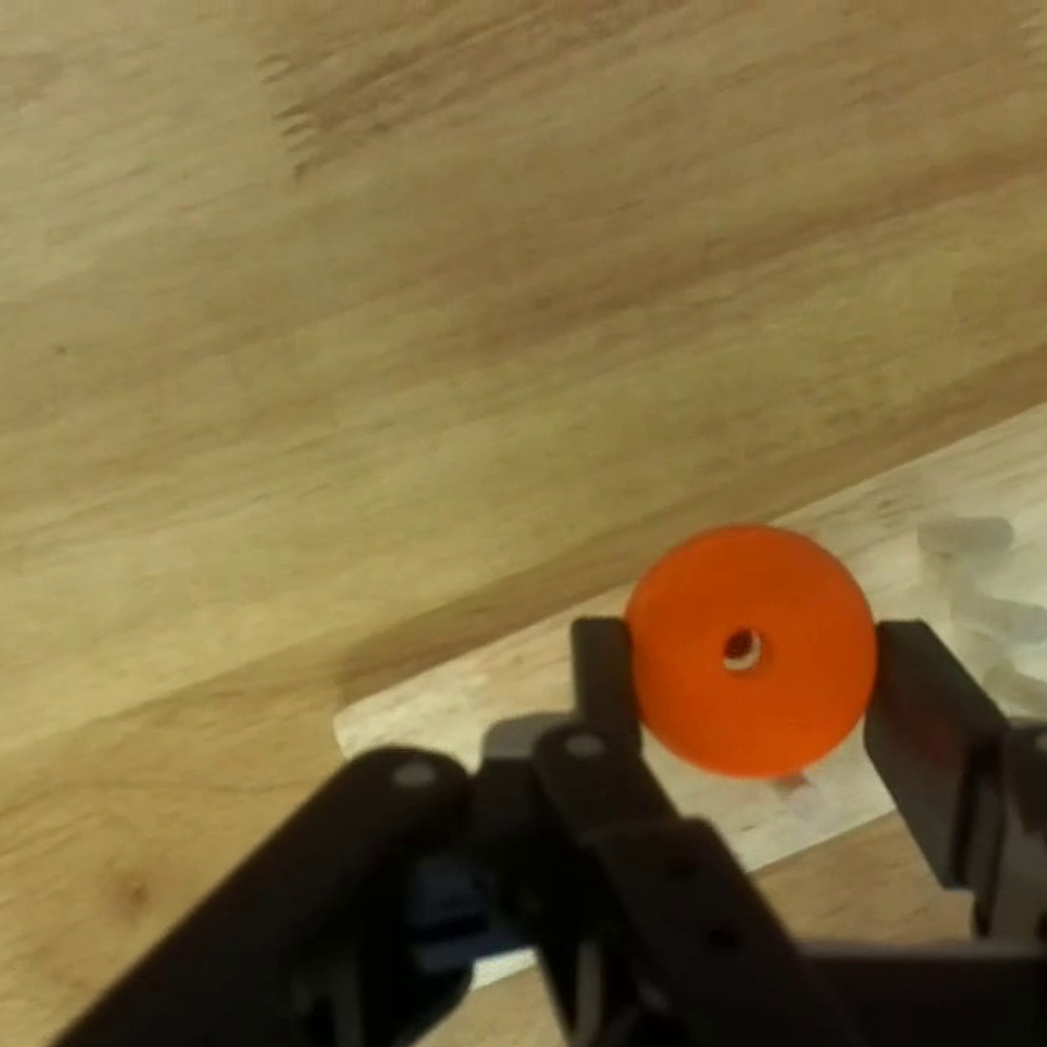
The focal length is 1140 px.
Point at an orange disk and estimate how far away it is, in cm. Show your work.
Position in the image: (748, 607)
Endpoints: (737, 525), (770, 778)
Span in pixels = √((770 − 737)² + (778 − 525)²) = 255 px
True span ≈ 3.5 cm
Depth = focal length × true span / span in pixels = 1140 × 3.5 / 255 = 15.6 cm
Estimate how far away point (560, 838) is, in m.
0.111
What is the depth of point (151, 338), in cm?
20.5
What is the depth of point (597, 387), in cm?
20.4
